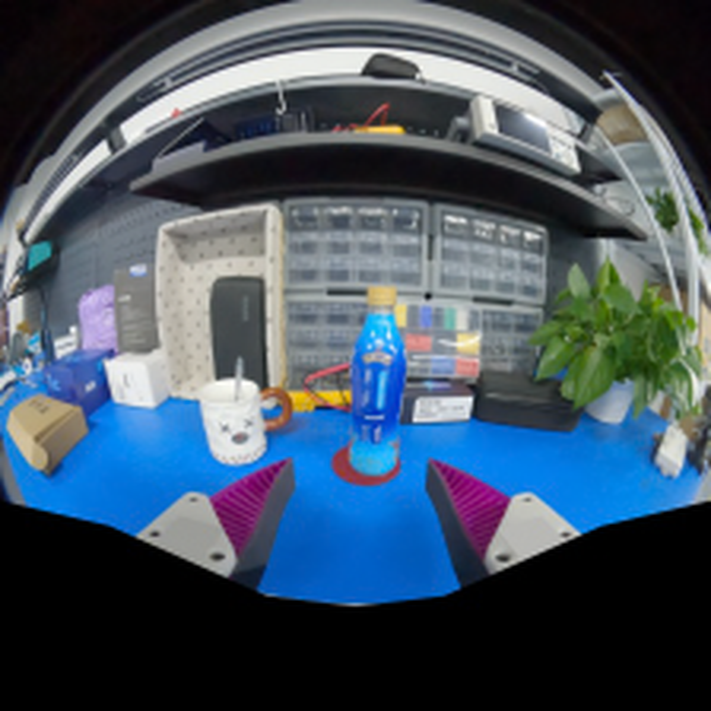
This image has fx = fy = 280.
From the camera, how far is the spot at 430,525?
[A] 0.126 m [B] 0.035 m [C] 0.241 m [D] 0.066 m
C
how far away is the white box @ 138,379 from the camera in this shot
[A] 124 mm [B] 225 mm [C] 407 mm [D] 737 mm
C
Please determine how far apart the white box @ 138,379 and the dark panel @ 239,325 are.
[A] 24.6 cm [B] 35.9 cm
A
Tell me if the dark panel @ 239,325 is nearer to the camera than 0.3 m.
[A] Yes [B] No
B
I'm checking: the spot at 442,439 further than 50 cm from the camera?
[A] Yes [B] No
B
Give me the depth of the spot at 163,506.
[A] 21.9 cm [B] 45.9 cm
A
